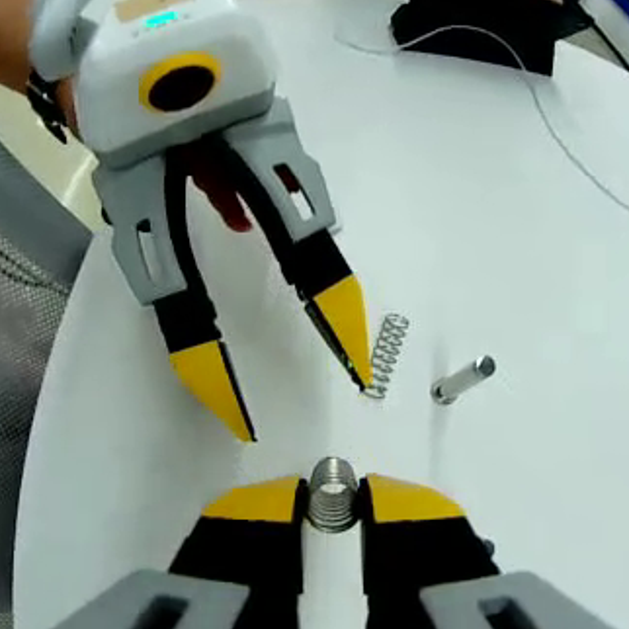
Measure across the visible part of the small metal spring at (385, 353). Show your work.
Real size ≈ 5.2 cm
Opposite edges: (372, 398), (397, 316)
Size in the image = sqrt((397 - 372)^2 + (398 - 316)^2) = 86 px
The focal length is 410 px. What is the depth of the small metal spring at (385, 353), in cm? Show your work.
Distance from the camera = focal length * real size / size in the image = 410 * 5.2 / 86 = 24.8 cm
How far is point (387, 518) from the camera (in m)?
0.080
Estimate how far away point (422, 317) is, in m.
0.264
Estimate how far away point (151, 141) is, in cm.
13.9
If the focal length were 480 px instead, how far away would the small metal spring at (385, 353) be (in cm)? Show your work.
Distance from the camera = focal length * real size / size in the image = 480 * 5.2 / 86 = 29.0 cm
